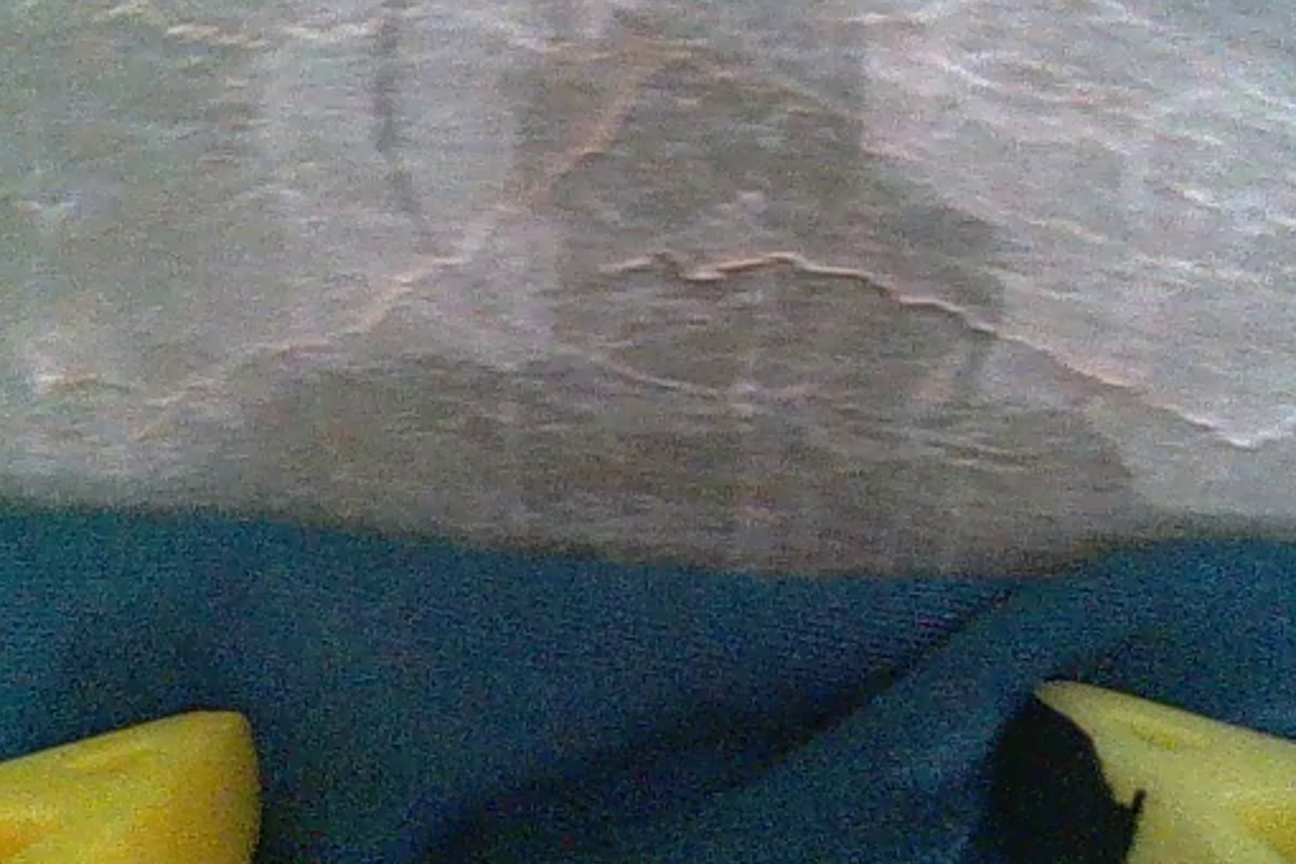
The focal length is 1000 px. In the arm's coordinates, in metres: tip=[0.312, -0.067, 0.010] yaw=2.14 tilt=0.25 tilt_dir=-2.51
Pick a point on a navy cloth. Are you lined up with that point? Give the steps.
Navy cloth: at (542, 763)
Going straight down, the gripper lands at: (625, 735)
Error right in the picture ≈ -0.006 m
Error up in the picture ≈ 0.002 m
Picture right, in the arm's axes = (cos(yaw), sin(yaw)) = (cos(2.14), sin(2.14)) = (-0.539, 0.842)
Picture up, in the arm's axes = (-sin(yaw), cos(yaw)) = (-0.842, -0.539)
Move = error right · picture right + error up · picture up = -0.006 · (-0.539, 0.842) + 0.002 · (-0.842, -0.539) = (0.002, -0.006) m
Target = tip + move = (0.312, -0.067) + (0.002, -0.006) = (0.314, -0.073) m
Distance to move = √(0.002² + (-0.006)²) = 0.006 m
Lined up (within 0.02 m)? 0.006 < 0.02, so yes
